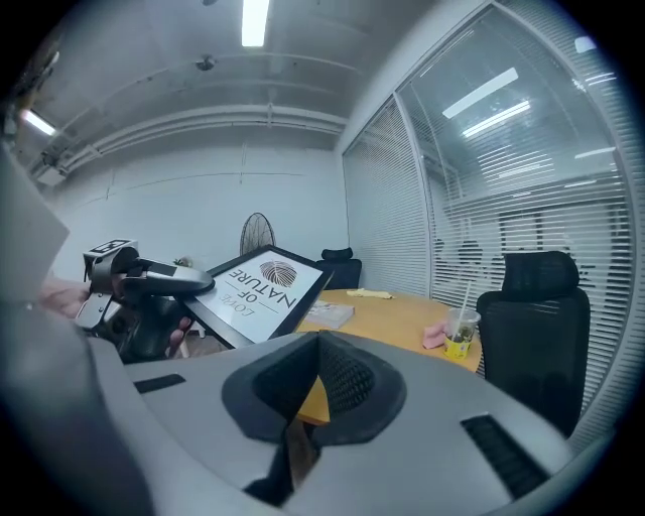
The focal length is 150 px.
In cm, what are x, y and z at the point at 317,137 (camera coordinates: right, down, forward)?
(-4.9, -187.5, 208.5)

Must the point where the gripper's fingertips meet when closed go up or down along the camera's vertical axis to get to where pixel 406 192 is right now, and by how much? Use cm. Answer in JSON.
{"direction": "up", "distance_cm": 50.7}

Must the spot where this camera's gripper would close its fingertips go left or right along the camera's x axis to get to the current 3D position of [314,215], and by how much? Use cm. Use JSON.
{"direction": "left", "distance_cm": 7.4}

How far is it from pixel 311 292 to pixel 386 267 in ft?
3.877

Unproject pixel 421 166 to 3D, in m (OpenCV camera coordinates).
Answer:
(0.676, -0.592, 0.831)

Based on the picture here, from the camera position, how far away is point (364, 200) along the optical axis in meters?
1.520

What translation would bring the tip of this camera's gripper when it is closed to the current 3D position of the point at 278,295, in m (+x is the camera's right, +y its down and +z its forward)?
(-0.052, 0.004, 0.098)

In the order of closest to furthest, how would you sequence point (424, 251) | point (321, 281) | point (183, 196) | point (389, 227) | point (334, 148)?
point (321, 281) → point (424, 251) → point (389, 227) → point (183, 196) → point (334, 148)

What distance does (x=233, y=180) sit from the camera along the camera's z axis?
5.721 feet

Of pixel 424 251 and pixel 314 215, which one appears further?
pixel 314 215

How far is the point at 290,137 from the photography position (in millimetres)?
1963

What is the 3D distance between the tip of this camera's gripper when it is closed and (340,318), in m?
0.508

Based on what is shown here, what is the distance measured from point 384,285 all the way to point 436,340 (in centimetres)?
93.2

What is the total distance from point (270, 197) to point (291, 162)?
610mm

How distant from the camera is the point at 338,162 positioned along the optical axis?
200.2 cm

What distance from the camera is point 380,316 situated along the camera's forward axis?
2.051 ft

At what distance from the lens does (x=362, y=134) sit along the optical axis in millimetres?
1412

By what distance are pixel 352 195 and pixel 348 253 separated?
722mm

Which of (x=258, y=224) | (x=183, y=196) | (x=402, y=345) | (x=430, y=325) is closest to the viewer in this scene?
(x=402, y=345)

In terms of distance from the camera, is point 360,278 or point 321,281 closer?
point 321,281

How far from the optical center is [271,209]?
186.9 cm

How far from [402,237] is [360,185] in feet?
2.720

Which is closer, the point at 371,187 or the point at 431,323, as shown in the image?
the point at 431,323

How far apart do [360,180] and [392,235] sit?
777 mm

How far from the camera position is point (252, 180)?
1811mm

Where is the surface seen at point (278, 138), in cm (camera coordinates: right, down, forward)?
(-63.3, -173.9, 191.3)

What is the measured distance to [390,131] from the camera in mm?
1028
